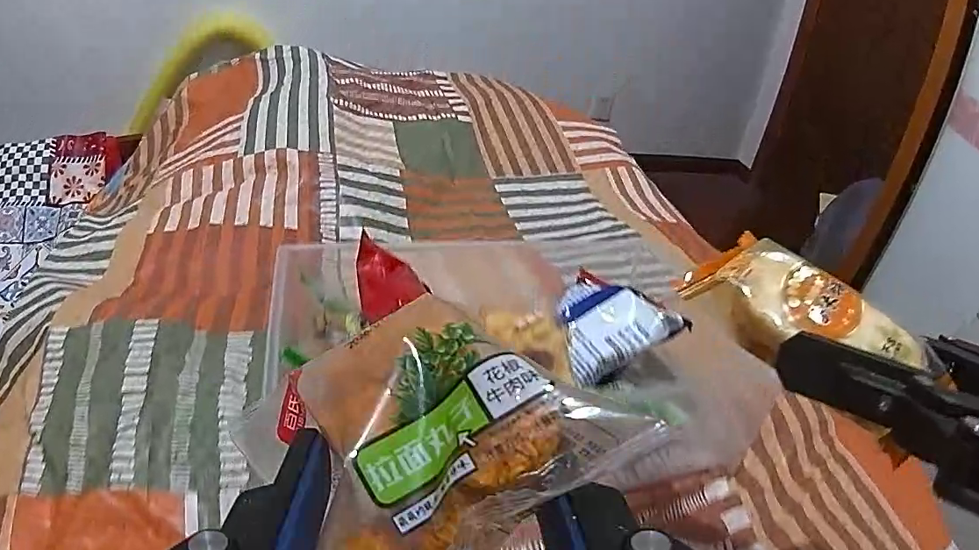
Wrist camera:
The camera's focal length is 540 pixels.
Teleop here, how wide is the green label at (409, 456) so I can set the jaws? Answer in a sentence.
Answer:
The green label at (409, 456) is approximately 1.0 centimeters in width.
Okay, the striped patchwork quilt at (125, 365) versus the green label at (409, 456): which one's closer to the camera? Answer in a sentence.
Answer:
Weighing the striped patchwork quilt at (125, 365) against the green label at (409, 456) for camera distance, the nearer is the green label.
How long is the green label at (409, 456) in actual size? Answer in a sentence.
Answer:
Tip to tip, the green label at (409, 456) measures about 2.6 centimeters.
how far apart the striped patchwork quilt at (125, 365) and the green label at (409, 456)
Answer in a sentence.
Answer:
The 3D distance between the striped patchwork quilt at (125, 365) and the green label at (409, 456) comes to 27.0 centimeters.
